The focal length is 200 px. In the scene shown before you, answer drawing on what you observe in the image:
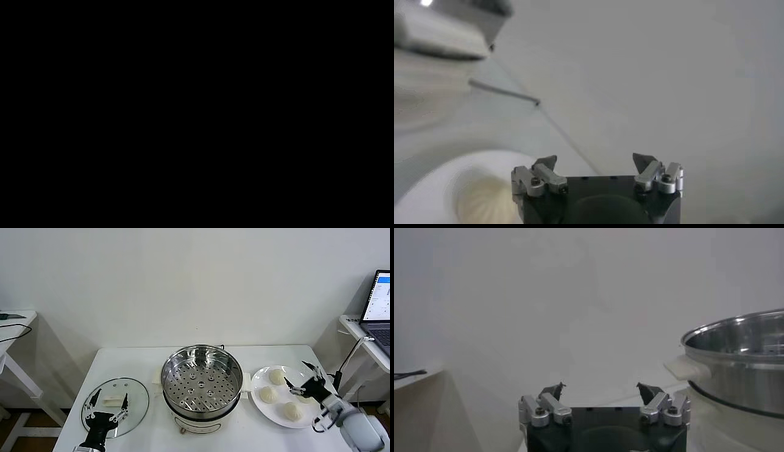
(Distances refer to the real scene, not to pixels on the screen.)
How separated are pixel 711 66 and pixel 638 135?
24.1cm

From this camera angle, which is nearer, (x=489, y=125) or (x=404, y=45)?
(x=404, y=45)

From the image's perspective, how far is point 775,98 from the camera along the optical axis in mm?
428

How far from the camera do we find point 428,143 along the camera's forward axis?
0.314 metres

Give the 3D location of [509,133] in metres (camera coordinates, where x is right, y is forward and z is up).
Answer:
(-0.184, 0.459, -0.041)

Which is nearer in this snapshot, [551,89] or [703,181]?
[703,181]

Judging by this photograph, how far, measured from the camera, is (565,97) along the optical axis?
59.6 centimetres

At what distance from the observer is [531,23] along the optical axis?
23.88 inches

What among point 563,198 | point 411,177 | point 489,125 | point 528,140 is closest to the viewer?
point 563,198

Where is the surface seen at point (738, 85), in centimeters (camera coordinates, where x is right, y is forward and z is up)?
(33.4, 44.7, 6.8)

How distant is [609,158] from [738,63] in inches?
15.26

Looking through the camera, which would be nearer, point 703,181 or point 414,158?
point 414,158

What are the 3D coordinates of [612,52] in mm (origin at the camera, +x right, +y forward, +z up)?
(59, 538, 169)

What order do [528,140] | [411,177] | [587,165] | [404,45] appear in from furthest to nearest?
1. [587,165]
2. [528,140]
3. [411,177]
4. [404,45]

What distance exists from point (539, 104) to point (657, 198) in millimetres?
544

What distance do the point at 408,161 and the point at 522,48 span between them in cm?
45.0

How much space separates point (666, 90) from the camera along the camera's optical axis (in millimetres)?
499

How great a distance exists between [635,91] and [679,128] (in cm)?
14.4

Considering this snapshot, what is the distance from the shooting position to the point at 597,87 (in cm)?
56.1

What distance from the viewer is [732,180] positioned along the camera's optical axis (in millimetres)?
474

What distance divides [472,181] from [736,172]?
55.3 cm

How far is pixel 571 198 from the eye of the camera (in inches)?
5.57

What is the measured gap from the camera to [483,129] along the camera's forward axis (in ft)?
1.358
